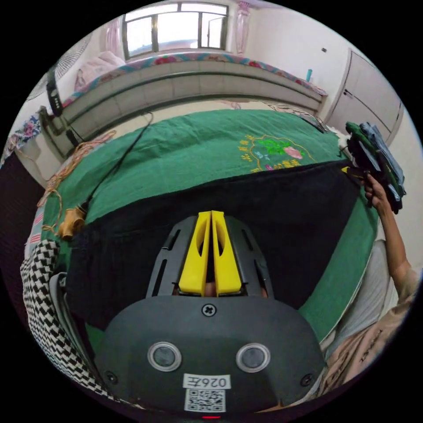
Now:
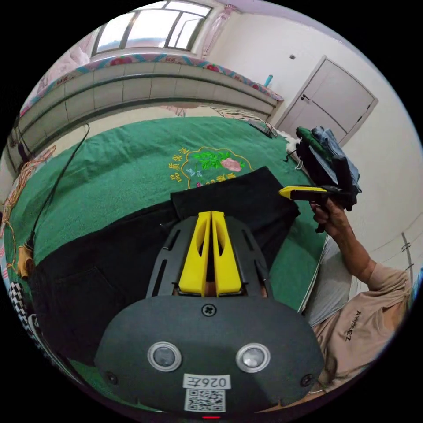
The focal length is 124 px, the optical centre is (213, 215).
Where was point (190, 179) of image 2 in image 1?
[259, 160]
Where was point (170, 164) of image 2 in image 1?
[239, 147]
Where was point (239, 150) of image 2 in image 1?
[298, 141]
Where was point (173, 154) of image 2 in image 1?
[240, 139]
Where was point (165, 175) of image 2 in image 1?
[236, 155]
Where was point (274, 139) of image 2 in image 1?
[326, 134]
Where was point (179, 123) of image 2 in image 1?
[239, 113]
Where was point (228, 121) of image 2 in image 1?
[281, 115]
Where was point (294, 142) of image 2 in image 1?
[345, 138]
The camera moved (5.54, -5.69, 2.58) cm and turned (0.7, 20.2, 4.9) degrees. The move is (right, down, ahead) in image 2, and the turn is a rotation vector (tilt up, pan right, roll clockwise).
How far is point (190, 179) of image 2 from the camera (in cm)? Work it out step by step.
Same point in image 1: (259, 160)
Lens distortion: too large to triangulate
Estimated depth ≈ 29.1 cm
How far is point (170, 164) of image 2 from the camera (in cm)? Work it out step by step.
Same point in image 1: (239, 147)
Lens distortion: too large to triangulate
Estimated depth ≈ 29.3 cm
